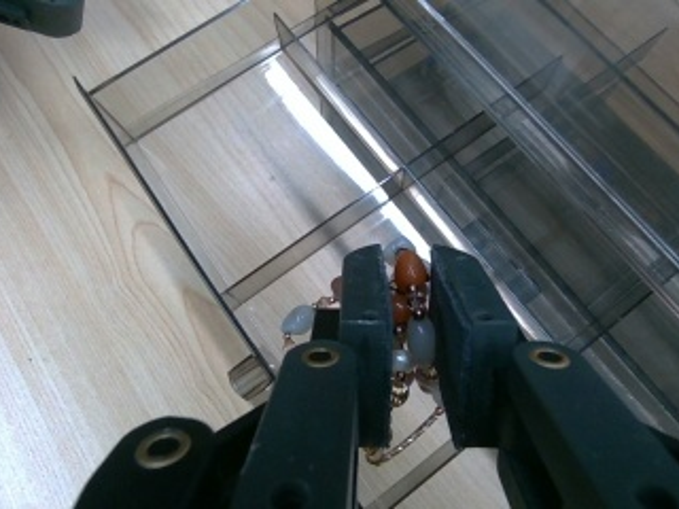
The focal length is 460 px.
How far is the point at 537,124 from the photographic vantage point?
12.0 cm

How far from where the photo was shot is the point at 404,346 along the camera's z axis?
9.4cm

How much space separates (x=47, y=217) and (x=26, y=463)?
110 millimetres

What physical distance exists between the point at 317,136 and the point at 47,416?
17.6 centimetres

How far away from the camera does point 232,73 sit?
25.5 cm

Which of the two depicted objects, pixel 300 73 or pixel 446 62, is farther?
pixel 300 73

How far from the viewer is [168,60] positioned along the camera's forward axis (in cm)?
25.8

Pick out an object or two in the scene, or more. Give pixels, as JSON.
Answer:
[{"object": "beaded bracelet", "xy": [406, 278]}]

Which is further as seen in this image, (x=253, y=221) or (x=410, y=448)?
(x=253, y=221)

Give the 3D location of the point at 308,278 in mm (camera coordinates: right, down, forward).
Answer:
(-14, 11, 218)

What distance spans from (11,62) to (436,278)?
281mm

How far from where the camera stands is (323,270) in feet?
0.717

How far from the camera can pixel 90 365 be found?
0.208m

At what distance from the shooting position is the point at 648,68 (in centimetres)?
20.5

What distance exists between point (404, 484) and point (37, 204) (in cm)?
21.5

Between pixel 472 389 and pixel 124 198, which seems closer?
pixel 472 389

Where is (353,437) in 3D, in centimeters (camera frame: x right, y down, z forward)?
(0.2, 2.2, 5.5)

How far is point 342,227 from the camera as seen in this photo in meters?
0.225
